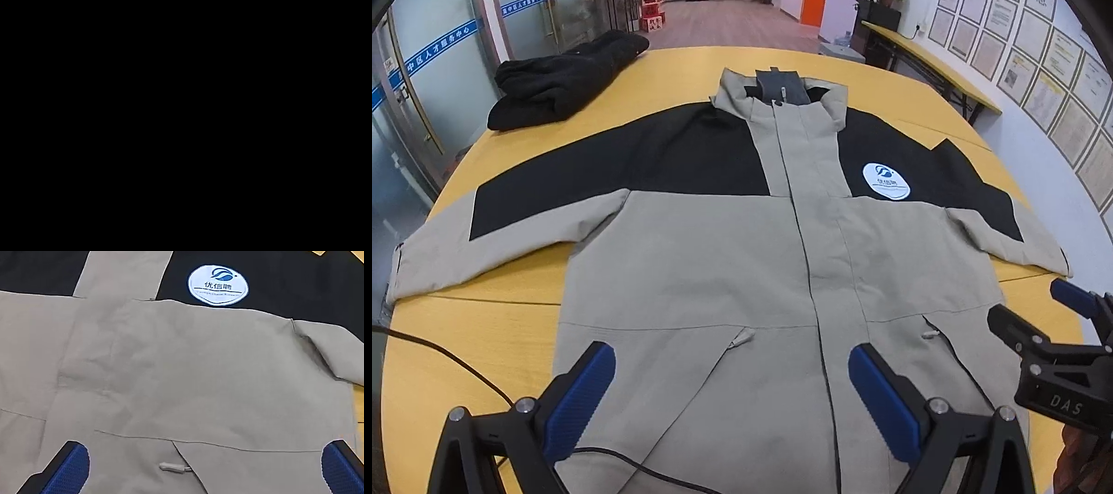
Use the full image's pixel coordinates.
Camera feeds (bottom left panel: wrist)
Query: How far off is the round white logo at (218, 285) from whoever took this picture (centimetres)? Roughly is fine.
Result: About 34cm
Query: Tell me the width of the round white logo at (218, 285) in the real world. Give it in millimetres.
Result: About 76mm
